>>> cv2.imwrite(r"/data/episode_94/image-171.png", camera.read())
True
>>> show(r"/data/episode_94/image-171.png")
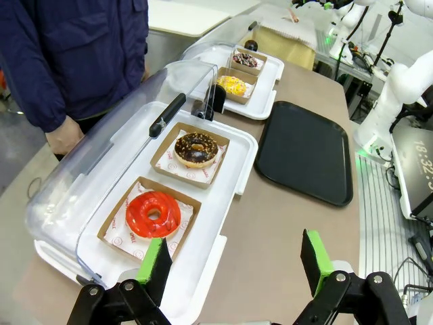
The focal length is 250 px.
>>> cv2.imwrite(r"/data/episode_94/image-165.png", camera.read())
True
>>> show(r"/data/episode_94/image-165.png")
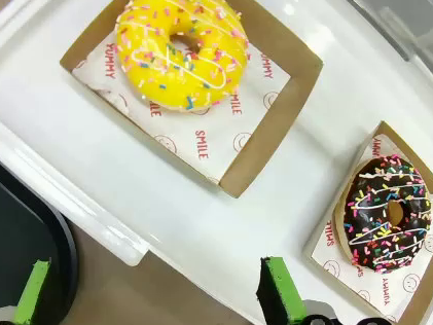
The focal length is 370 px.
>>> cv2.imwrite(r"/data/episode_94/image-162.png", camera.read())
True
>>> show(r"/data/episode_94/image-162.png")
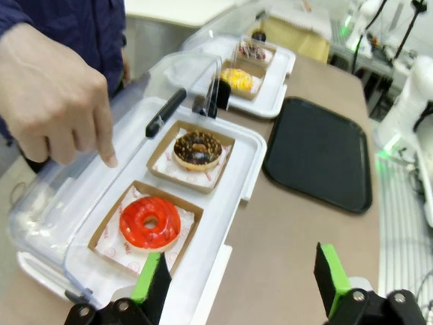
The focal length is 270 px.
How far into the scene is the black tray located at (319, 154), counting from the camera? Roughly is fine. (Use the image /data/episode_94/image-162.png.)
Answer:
~62 cm.
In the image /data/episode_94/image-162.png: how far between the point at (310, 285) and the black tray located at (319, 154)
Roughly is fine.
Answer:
~32 cm.
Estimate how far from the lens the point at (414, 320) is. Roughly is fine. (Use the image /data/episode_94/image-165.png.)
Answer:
~28 cm.
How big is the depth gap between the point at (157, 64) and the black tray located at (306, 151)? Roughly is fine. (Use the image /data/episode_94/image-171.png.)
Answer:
~67 cm.
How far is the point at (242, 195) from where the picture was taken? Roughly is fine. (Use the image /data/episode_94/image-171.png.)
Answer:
~50 cm.
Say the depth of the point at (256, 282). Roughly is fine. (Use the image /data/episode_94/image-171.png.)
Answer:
~38 cm.
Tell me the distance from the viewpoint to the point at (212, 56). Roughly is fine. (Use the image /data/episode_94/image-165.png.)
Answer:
~24 cm.
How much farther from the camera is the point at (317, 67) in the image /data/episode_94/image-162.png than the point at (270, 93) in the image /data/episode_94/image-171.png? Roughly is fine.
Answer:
22 cm.
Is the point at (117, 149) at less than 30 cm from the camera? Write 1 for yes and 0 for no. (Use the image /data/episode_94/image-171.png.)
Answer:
0
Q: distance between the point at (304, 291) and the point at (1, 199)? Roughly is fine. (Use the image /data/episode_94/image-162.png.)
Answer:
~157 cm.
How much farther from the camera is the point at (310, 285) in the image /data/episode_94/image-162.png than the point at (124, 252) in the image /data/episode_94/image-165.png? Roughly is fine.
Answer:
18 cm.
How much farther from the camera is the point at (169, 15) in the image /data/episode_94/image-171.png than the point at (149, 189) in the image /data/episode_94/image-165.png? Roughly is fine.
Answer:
96 cm.
